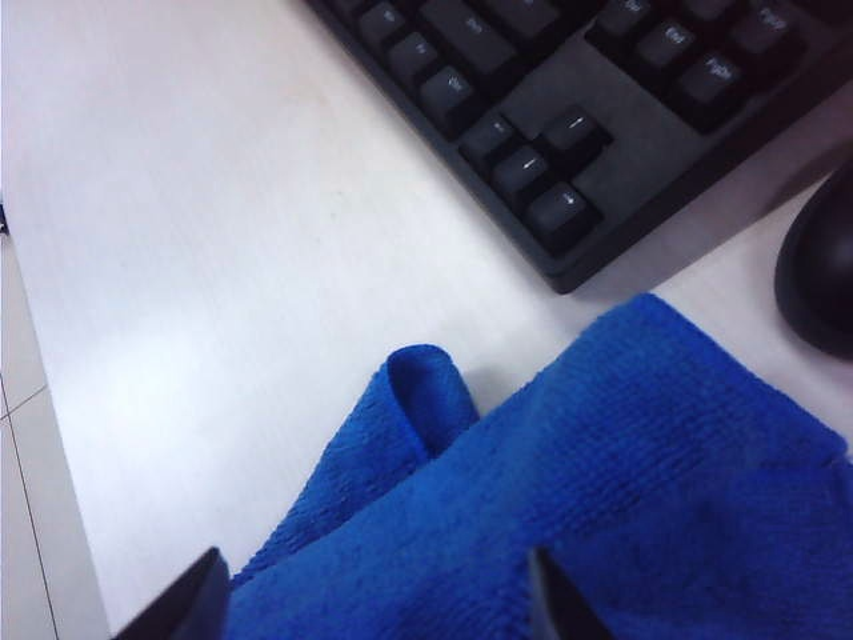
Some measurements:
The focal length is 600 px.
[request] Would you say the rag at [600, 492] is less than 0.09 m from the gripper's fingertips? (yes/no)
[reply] Yes.
